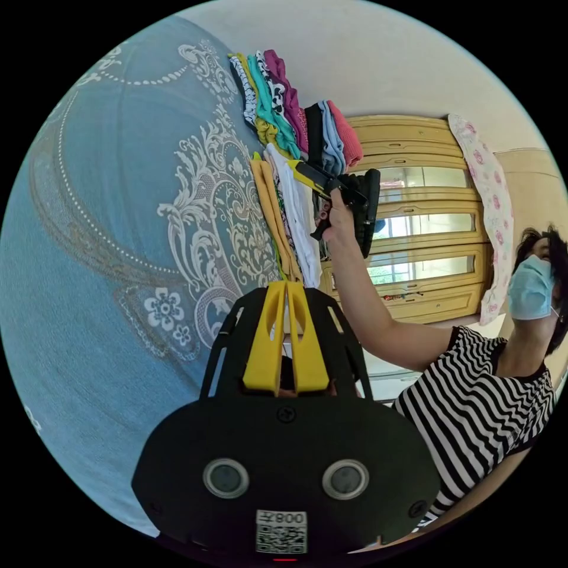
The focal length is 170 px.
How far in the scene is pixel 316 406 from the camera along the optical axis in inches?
1.91

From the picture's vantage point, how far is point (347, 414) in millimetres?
45

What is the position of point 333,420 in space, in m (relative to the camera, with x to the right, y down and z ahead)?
(0.016, 0.044, 0.044)

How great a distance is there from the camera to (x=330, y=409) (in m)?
0.047

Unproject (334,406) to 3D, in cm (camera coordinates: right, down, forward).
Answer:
(1.7, 4.1, 4.8)

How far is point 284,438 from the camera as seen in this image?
1.57 inches

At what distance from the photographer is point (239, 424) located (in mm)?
43

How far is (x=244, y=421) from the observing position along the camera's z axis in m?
0.044

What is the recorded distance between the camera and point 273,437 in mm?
40

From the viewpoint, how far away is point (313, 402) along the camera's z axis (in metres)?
0.050

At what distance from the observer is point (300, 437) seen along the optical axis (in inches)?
1.57

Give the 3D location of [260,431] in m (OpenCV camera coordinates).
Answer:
(-0.008, 0.045, 0.042)
